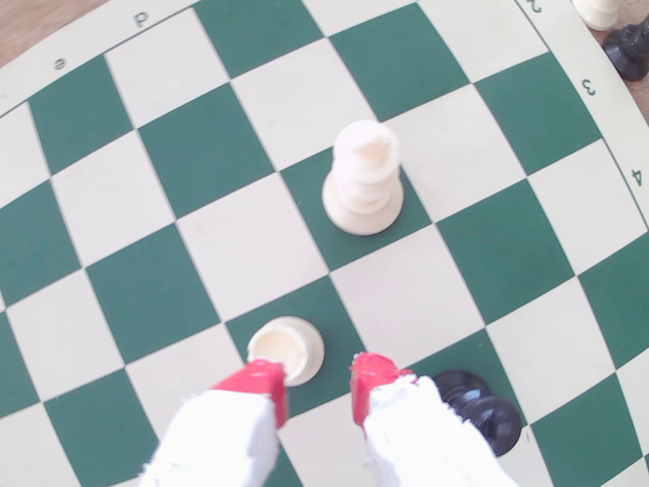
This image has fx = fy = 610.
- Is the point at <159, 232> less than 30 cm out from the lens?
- yes
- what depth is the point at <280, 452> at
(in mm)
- 182 mm, roughly.
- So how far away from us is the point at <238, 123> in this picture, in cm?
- I'd say 19.9 cm.
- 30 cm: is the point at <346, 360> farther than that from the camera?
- no
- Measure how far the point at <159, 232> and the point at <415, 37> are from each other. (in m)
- My estimate is 0.111 m.
